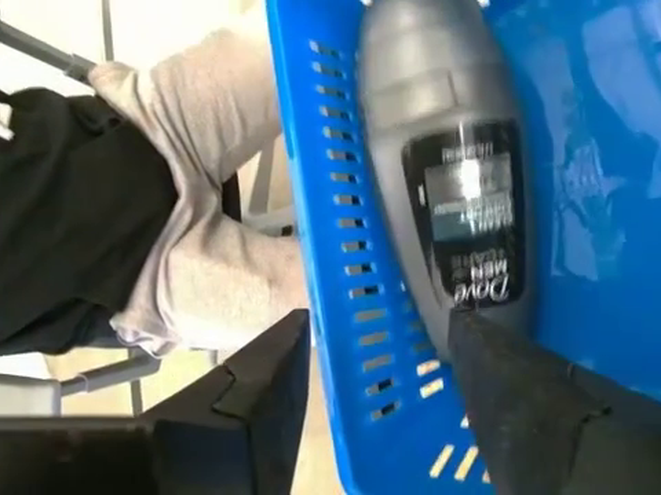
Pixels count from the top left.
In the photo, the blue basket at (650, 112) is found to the right of the gripper.
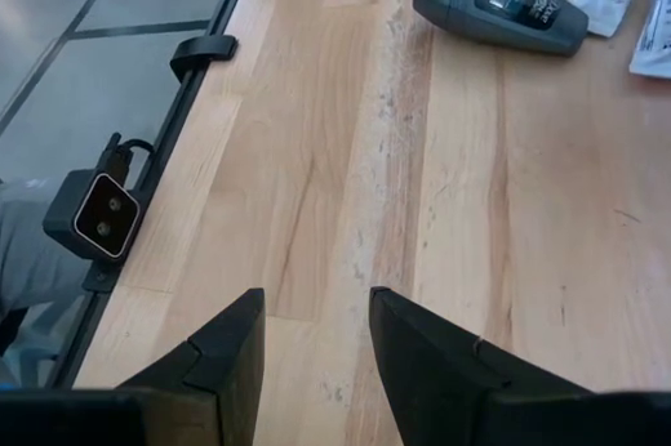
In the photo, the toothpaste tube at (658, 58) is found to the right of the gripper.
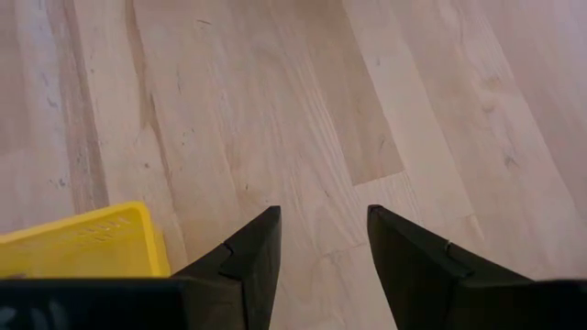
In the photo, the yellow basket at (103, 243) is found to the left of the gripper.
